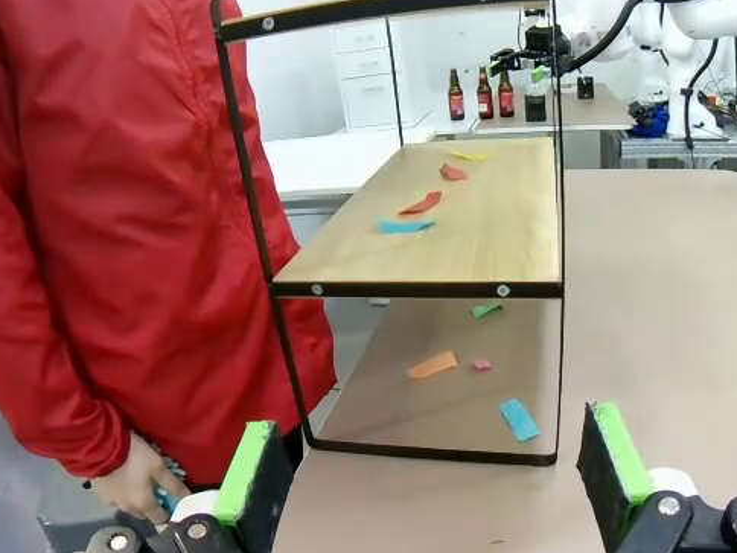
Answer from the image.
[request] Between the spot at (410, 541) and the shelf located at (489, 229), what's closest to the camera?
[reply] spot at (410, 541)
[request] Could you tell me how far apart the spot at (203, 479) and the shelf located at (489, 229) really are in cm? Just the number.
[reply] 46.0
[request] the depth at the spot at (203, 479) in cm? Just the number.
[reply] 62.5
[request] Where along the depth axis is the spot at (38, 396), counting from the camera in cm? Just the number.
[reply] 46.7
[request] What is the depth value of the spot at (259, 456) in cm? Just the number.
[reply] 12.4
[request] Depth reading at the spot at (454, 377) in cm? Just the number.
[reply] 52.1
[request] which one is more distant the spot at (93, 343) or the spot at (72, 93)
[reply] spot at (93, 343)
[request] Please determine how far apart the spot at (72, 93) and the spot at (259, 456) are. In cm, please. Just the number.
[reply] 45.7
